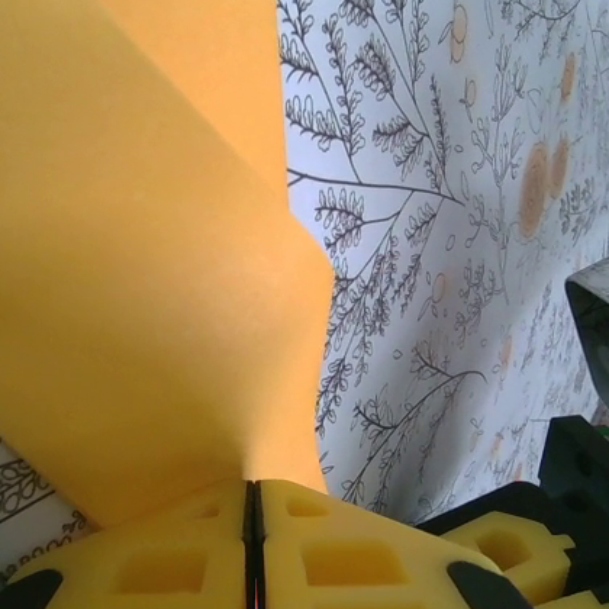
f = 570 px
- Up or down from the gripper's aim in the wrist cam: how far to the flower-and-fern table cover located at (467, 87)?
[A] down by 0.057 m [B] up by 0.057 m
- B
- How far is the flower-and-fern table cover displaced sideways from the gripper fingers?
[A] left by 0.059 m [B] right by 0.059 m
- B
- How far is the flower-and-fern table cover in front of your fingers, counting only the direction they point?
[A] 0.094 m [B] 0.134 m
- A
